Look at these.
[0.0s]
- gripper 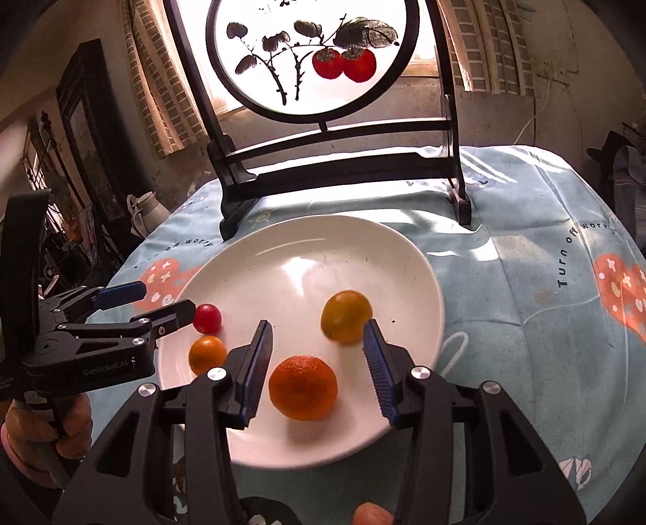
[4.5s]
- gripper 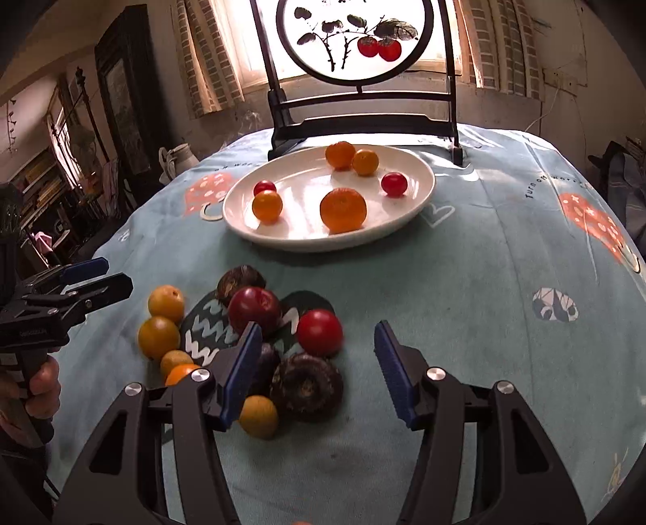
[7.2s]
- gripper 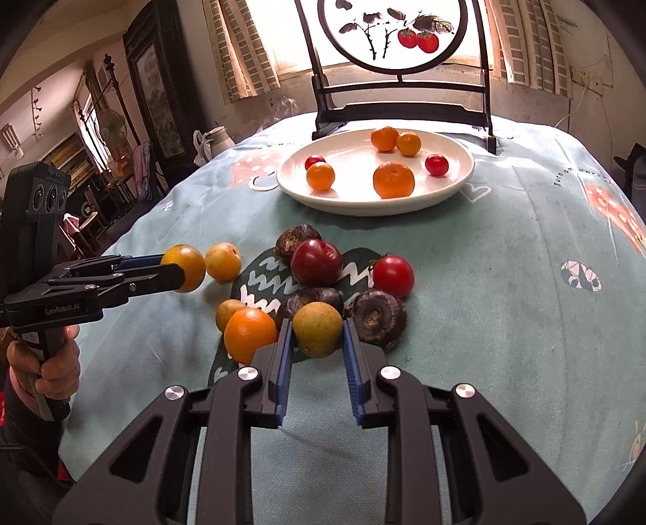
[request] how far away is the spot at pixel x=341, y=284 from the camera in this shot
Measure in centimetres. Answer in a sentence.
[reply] In camera coordinates, the spot at pixel x=341, y=284 has a depth of 19.8 cm.
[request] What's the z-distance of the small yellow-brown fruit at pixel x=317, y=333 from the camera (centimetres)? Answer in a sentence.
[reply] From the lens, the small yellow-brown fruit at pixel x=317, y=333 is about 11.0 cm away.
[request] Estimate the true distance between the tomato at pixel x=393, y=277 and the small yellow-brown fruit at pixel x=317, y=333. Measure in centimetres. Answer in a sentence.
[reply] A straight line from the tomato at pixel x=393, y=277 to the small yellow-brown fruit at pixel x=317, y=333 would be 7.8 cm long.
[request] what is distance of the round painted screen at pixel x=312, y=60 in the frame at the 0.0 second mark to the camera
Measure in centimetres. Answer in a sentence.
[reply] The camera depth at the round painted screen at pixel x=312, y=60 in the frame at the 0.0 second mark is 23.1 cm.
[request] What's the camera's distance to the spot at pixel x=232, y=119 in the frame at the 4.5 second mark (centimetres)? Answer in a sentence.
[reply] The spot at pixel x=232, y=119 in the frame at the 4.5 second mark is at a depth of 112.5 cm.
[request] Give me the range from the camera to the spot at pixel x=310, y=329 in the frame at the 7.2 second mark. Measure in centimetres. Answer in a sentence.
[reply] The estimated depth of the spot at pixel x=310, y=329 in the frame at the 7.2 second mark from the camera is 11.1 cm.
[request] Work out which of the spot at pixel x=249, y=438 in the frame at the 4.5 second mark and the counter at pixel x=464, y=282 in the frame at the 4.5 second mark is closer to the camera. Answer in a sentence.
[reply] Of the two, the spot at pixel x=249, y=438 in the frame at the 4.5 second mark and the counter at pixel x=464, y=282 in the frame at the 4.5 second mark, the one nearest the camera is the spot at pixel x=249, y=438 in the frame at the 4.5 second mark.
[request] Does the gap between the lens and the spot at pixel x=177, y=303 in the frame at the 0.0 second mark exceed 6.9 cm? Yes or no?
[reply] yes
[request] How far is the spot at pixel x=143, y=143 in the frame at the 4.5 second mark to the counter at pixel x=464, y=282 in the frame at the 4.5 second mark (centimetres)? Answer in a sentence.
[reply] distance from the spot at pixel x=143, y=143 in the frame at the 4.5 second mark to the counter at pixel x=464, y=282 in the frame at the 4.5 second mark is roughly 175.3 cm
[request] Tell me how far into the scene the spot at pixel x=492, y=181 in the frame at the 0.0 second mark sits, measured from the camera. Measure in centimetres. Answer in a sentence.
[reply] In camera coordinates, the spot at pixel x=492, y=181 in the frame at the 0.0 second mark has a depth of 30.1 cm.
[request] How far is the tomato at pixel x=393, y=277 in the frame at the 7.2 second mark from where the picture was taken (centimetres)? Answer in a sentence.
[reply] Along the camera's viewing axis, the tomato at pixel x=393, y=277 in the frame at the 7.2 second mark is 16.4 cm out.
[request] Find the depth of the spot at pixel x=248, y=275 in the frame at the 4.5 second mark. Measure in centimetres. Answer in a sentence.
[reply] From the look of it, the spot at pixel x=248, y=275 in the frame at the 4.5 second mark is 20.1 cm from the camera.
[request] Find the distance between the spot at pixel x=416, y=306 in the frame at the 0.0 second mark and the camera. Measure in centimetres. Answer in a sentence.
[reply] Measured from the camera, the spot at pixel x=416, y=306 in the frame at the 0.0 second mark is 18.3 cm away.
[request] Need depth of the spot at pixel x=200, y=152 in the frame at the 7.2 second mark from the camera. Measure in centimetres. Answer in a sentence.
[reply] The depth of the spot at pixel x=200, y=152 in the frame at the 7.2 second mark is 106.1 cm.
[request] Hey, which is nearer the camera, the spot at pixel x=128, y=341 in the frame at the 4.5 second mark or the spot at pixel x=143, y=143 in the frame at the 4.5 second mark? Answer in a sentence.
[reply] In the comparison between the spot at pixel x=128, y=341 in the frame at the 4.5 second mark and the spot at pixel x=143, y=143 in the frame at the 4.5 second mark, the closer to the camera is the spot at pixel x=128, y=341 in the frame at the 4.5 second mark.
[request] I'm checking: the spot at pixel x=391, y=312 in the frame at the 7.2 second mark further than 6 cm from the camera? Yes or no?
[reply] yes
